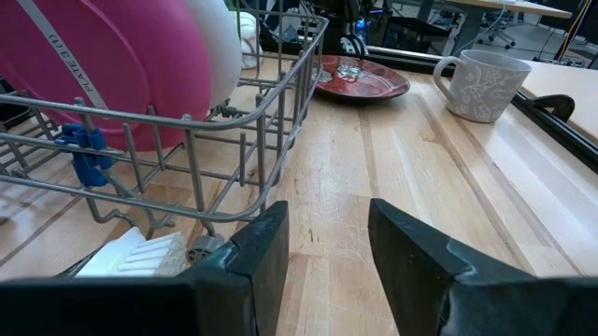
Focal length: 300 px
Side to side, the width of the grey mug is about 0.128 m.
The camera sees the red plate at a depth of 0.558 m.
The z-distance from the camera to the grey mug is 0.451 m.
